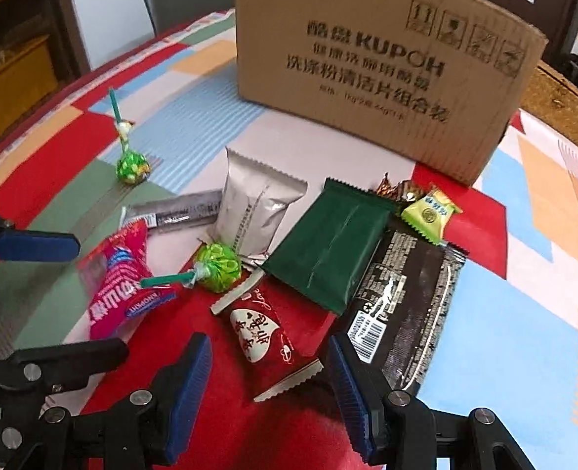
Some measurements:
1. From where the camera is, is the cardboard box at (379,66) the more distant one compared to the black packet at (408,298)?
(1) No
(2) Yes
(2)
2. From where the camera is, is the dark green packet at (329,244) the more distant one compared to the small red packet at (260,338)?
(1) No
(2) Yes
(2)
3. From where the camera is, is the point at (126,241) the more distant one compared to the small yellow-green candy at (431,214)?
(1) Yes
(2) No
(2)
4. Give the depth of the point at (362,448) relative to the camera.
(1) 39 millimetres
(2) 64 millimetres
(2)
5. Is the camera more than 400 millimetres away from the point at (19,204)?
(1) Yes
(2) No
(2)
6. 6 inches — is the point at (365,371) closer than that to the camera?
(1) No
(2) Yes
(2)
